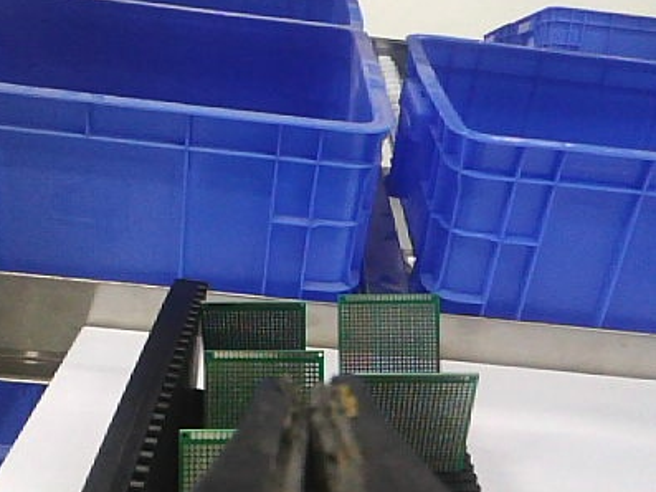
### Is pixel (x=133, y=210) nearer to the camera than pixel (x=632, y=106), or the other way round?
pixel (x=133, y=210)

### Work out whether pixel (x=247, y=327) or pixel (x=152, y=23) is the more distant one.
pixel (x=152, y=23)

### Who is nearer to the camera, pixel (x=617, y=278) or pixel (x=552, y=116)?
pixel (x=617, y=278)

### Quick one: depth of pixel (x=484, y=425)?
approx. 54.9 centimetres

